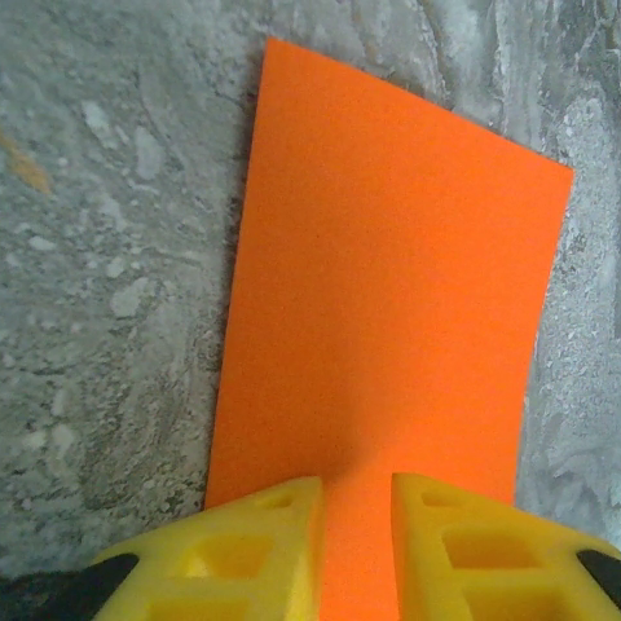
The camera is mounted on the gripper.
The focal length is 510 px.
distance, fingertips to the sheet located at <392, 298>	38 mm
